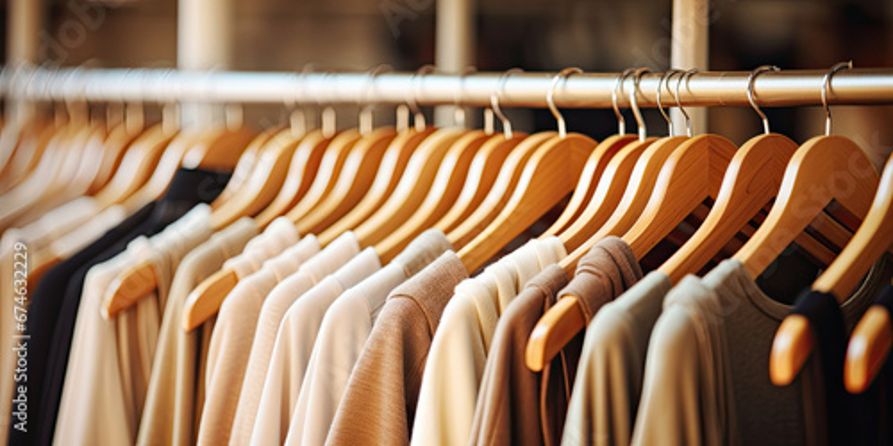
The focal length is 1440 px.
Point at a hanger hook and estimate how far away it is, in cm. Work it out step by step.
Position in the image: (826, 91)
Edges: (826, 134), (836, 65)
Size in pixels = √((836 - 826)² + (134 - 65)²) = 70 px
Real size ≈ 6.0 cm
Depth = focal length × real size / size in pixels = 1440 × 6.0 / 70 = 123.4 cm
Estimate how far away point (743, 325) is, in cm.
112.6
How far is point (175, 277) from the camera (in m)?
1.437
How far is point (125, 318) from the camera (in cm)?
143.6
